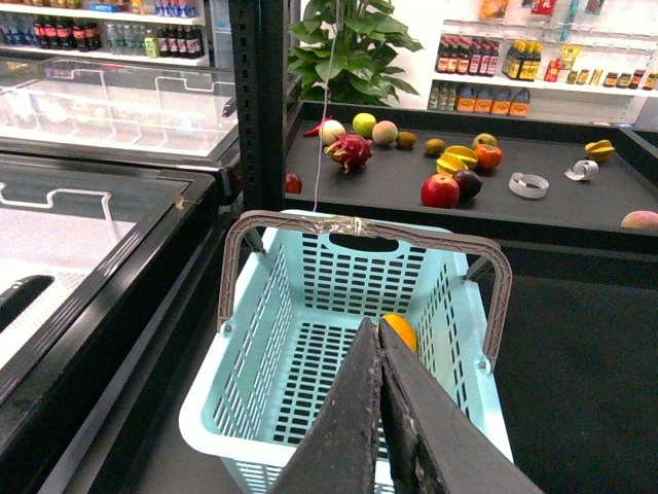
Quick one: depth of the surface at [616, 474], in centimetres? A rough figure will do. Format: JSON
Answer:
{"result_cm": 55}
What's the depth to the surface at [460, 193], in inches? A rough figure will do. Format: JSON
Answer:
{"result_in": 44}
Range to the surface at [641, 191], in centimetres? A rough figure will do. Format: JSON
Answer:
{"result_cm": 125}
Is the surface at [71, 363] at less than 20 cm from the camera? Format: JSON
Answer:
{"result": false}
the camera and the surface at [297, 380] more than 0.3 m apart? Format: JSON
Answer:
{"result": true}
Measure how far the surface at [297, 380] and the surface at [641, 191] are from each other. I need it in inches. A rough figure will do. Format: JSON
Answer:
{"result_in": 49}
